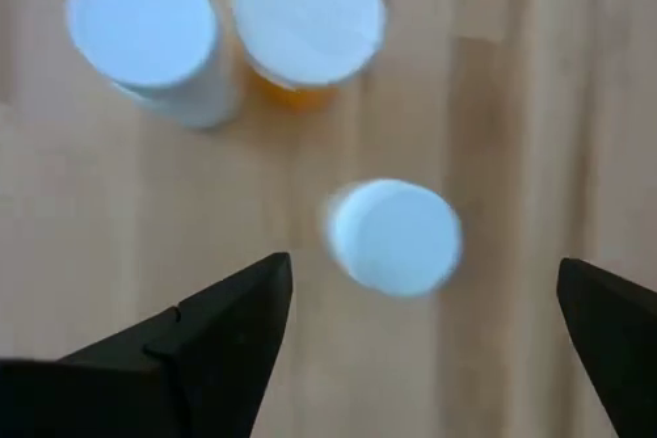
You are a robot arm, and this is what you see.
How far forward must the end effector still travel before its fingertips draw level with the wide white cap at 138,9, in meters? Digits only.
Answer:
0.026
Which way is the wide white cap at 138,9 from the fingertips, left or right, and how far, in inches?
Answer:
left: 3.1
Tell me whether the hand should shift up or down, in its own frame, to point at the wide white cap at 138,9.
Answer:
up
